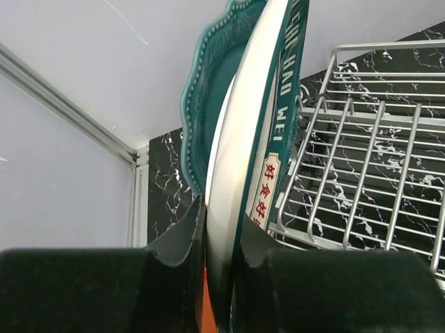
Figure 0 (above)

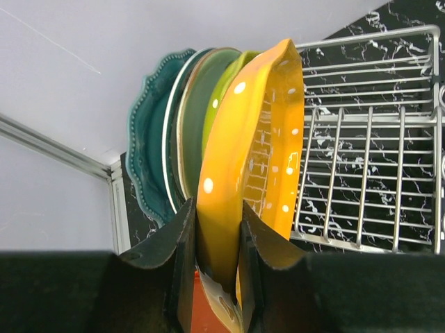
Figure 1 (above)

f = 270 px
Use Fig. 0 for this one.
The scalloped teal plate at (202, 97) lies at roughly 184 mm from the camera.
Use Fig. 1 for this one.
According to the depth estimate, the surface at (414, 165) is 454 mm from the camera.
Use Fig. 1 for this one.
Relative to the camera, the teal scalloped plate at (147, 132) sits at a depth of 253 mm.
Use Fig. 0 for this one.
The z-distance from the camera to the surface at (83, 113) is 609 mm.
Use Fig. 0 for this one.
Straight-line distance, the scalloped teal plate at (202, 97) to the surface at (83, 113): 528 mm.
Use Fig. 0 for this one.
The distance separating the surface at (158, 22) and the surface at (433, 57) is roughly 522 mm.
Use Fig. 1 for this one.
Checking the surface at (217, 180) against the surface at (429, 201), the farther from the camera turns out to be the surface at (429, 201).
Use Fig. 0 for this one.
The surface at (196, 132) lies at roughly 183 mm from the camera.
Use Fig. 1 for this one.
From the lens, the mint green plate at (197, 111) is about 216 mm away.
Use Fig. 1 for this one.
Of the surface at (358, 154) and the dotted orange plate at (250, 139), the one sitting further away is the surface at (358, 154).
